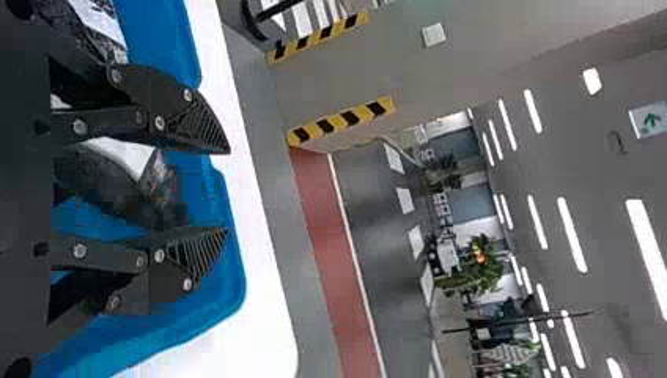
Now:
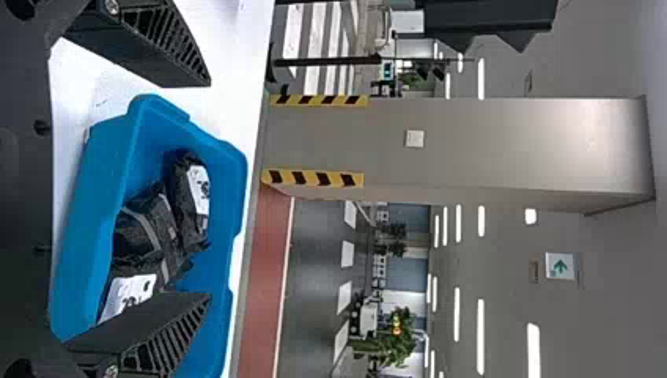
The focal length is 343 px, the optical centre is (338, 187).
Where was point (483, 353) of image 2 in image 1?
[580, 250]
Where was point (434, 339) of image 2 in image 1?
[521, 255]
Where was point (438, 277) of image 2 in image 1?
[504, 194]
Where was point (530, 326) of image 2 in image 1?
[630, 202]
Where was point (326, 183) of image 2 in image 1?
[355, 121]
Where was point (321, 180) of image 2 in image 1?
[349, 120]
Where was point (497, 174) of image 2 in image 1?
[544, 33]
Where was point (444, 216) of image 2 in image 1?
[491, 129]
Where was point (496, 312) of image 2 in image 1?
[584, 202]
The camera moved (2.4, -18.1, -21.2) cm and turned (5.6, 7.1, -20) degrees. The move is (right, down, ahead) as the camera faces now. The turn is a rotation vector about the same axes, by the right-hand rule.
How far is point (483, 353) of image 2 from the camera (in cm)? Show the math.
In image 1: (580, 250)
Lens distortion: small
Corrected for the turn = (580, 250) rotated by (-5.6, -7.1, 20) degrees = (489, 349)
Disparity in x = 489 - 483 = 6 px, too small to triangulate
Depth ~ 593.9 cm
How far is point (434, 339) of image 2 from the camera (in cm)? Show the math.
In image 1: (521, 255)
Lens distortion: small
Corrected for the turn = (521, 255) rotated by (-5.6, -7.1, 20) degrees = (437, 336)
Disparity in x = 437 - 434 = 3 px, too small to triangulate
Depth ~ 995.3 cm
